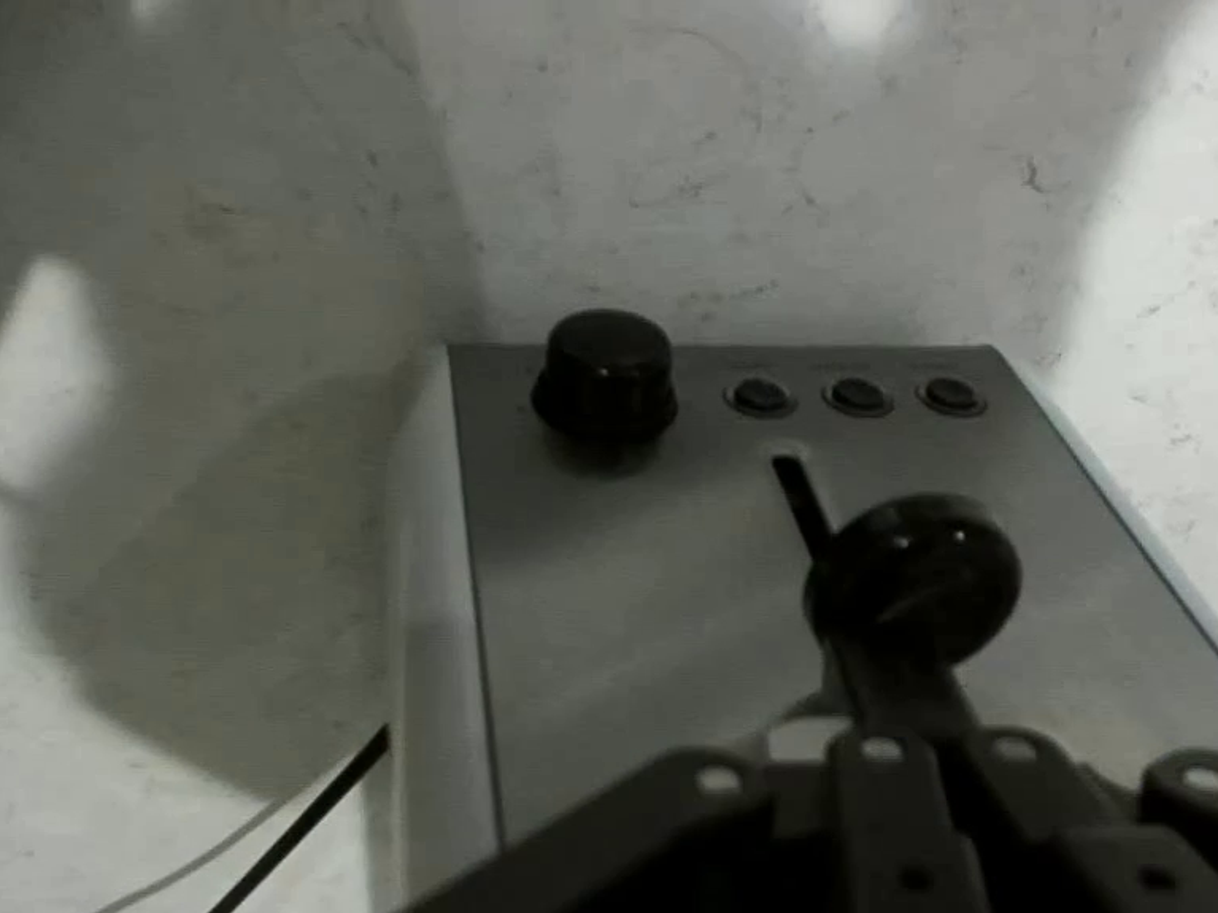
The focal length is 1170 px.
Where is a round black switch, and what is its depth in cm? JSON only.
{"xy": [601, 386], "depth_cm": 22.7}
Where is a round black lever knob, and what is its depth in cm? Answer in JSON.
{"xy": [912, 589], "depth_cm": 16.0}
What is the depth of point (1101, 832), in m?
0.10
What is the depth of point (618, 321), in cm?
23.6
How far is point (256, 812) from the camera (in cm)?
38.2
